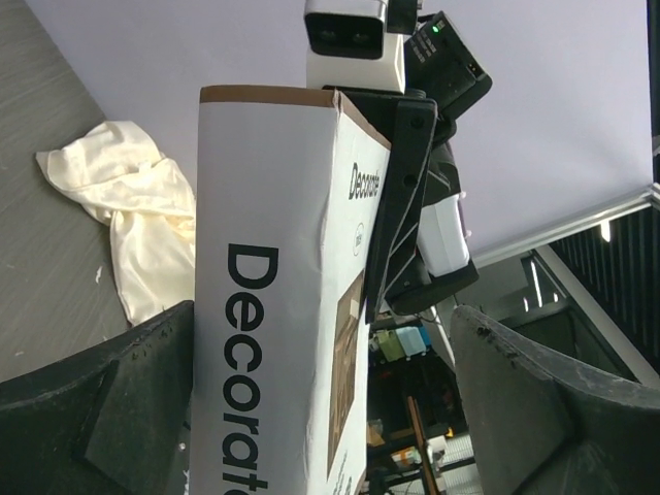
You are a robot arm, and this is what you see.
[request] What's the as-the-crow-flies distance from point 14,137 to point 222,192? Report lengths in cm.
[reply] 56.9 centimetres
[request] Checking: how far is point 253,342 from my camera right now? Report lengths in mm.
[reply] 126 millimetres
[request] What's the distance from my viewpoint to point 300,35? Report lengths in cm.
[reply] 74.1 centimetres
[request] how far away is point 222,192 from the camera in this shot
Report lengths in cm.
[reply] 12.0 centimetres
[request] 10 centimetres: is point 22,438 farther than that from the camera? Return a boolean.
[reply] false
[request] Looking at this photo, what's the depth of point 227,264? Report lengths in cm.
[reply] 12.3 centimetres
